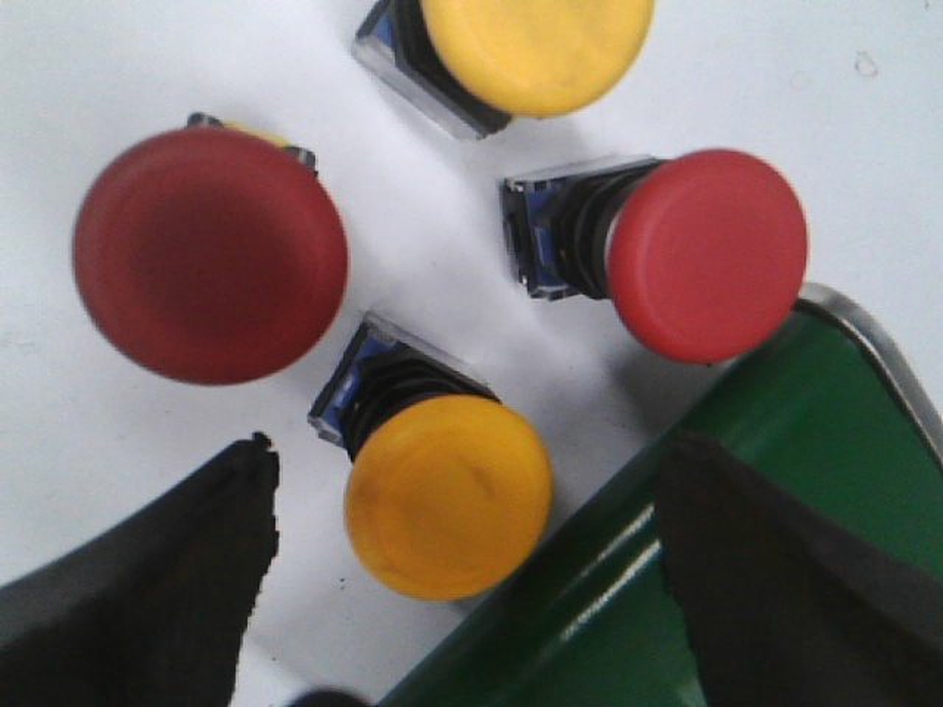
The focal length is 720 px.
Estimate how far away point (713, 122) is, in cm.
20.8
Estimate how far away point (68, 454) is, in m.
0.179
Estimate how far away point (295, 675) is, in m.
0.205
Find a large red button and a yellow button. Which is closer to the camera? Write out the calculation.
Large red button: pixel (211, 255), depth ≈ 10.5 cm
Yellow button: pixel (445, 497), depth ≈ 12.8 cm
Comparison: 10.5 < 12.8
Closer to the camera: large red button
